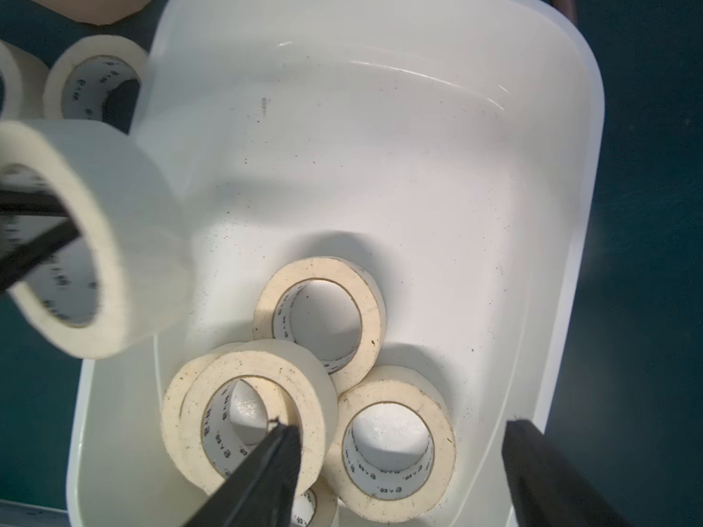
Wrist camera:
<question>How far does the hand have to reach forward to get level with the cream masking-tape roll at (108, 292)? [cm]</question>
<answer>Roughly 6.4 cm</answer>
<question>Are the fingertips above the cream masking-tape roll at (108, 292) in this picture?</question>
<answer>No</answer>
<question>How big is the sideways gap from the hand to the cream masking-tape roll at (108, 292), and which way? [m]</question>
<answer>Left: 0.134 m</answer>
